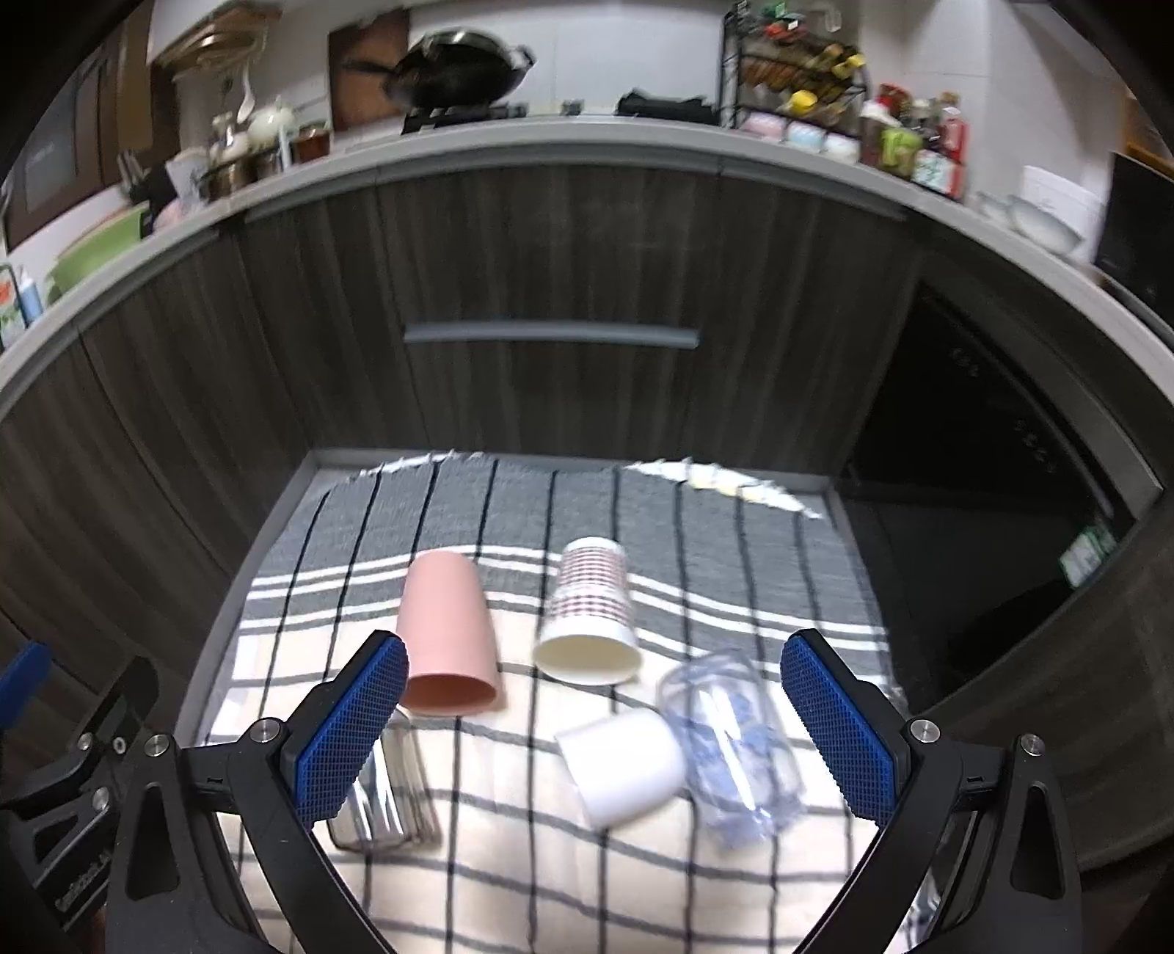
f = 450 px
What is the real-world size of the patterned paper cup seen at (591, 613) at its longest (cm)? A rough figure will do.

About 11 centimeters

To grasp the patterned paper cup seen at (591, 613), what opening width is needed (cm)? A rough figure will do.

About 6 centimeters

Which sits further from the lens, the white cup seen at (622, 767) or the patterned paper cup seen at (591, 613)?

The patterned paper cup

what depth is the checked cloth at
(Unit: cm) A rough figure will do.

About 21 centimeters

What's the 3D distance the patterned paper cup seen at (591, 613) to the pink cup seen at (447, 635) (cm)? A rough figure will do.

About 9 centimeters

